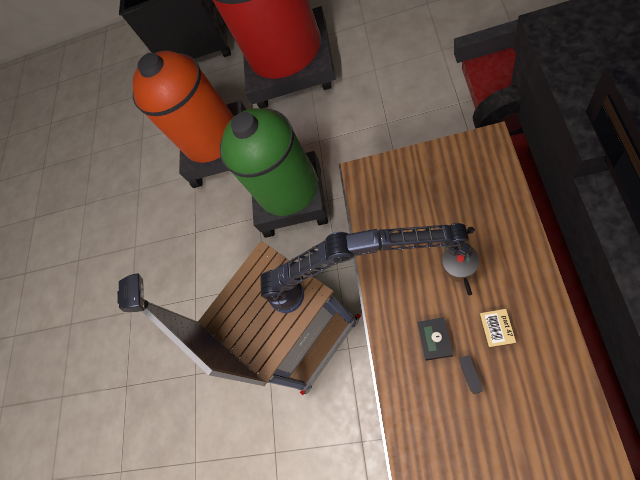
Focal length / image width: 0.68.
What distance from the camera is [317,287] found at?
95.21 inches

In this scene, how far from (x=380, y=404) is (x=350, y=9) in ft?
12.42

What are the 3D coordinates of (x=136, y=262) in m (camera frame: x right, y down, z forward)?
(-1.619, 0.199, 3.873)

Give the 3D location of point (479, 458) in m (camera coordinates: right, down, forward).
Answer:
(0.693, 0.949, 1.907)

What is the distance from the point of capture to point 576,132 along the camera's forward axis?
6.714 feet

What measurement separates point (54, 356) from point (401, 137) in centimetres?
346.1

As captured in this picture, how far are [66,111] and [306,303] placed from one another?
415.7 cm

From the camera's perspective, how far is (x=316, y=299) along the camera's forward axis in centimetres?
239.4

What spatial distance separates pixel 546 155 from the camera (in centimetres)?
243.3

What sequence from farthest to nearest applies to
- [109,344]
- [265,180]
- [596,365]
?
[109,344], [265,180], [596,365]

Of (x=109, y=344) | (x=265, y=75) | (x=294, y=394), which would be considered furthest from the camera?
(x=265, y=75)

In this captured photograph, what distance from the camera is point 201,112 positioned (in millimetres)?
3277

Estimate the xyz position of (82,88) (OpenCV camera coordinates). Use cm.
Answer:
(-270.9, -172.8, 500.6)

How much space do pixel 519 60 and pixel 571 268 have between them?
124.3 centimetres

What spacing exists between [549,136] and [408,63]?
6.272 ft

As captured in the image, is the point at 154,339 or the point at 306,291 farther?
the point at 154,339

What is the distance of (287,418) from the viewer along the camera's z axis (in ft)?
9.91

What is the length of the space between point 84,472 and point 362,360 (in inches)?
88.66

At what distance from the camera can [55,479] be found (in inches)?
130.46

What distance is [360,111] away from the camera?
12.567ft

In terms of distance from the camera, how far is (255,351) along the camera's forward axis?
2376mm

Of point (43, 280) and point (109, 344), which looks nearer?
point (109, 344)
